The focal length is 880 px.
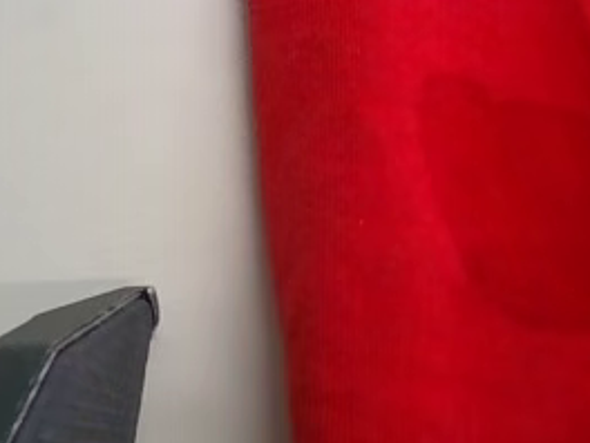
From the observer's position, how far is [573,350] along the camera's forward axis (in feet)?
0.355

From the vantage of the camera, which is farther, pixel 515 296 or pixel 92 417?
pixel 515 296

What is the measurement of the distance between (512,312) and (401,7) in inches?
1.84

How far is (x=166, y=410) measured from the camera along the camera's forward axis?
0.103 m

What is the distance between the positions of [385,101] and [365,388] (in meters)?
0.041

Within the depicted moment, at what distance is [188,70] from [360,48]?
0.091 ft

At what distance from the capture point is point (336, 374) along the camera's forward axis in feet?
0.302

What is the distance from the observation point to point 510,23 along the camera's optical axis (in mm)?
135

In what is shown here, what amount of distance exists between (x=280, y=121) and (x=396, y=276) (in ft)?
0.092

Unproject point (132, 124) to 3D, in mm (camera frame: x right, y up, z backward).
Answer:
(-22, 13, -123)

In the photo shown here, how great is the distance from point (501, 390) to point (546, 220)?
27 millimetres

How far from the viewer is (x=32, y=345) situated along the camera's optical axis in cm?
7.6

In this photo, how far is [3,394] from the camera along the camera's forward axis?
0.070 m

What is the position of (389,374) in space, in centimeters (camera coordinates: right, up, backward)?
(1.0, -1.6, -9.3)

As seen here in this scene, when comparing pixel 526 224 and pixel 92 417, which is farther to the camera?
pixel 526 224

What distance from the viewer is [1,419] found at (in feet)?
0.220

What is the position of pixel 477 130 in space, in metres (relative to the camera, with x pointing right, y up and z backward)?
(0.026, 0.013, -0.122)

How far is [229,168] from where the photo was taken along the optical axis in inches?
4.90

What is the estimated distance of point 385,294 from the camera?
0.326ft

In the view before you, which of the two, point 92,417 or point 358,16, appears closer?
point 92,417
